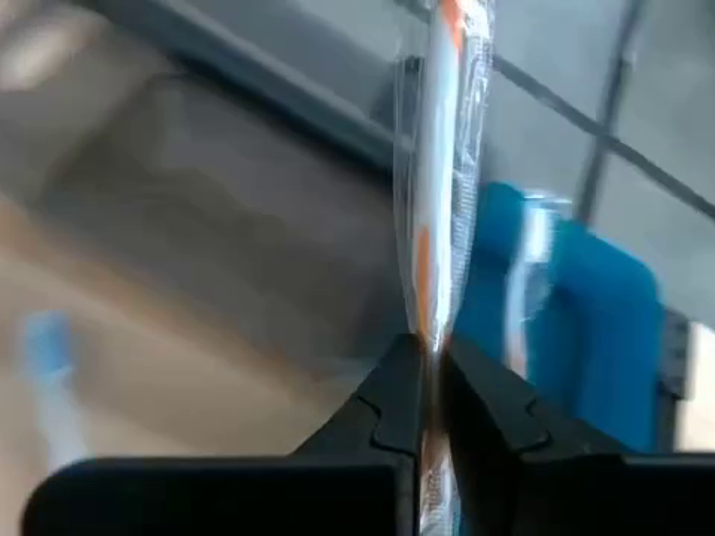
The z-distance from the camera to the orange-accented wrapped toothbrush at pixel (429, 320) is 11.0 cm.
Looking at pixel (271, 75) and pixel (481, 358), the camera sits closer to pixel (481, 358).
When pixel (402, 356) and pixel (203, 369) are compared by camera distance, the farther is pixel (203, 369).
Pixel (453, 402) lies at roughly 8.4 cm from the camera.
